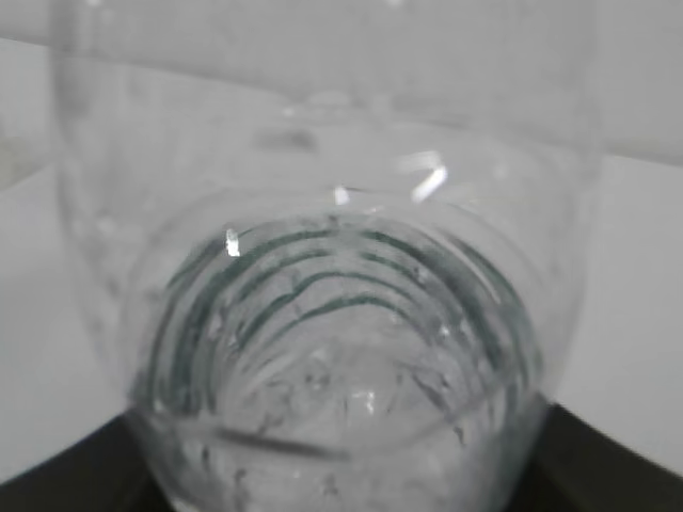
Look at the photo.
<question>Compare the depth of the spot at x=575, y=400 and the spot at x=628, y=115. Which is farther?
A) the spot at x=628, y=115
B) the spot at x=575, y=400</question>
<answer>A)</answer>
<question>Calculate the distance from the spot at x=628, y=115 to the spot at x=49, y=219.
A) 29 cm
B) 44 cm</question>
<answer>B)</answer>
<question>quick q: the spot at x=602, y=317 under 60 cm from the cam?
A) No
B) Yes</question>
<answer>B)</answer>
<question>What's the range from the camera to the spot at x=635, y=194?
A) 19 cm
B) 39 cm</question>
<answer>B)</answer>
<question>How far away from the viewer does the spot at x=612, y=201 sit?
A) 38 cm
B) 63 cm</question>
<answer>A)</answer>
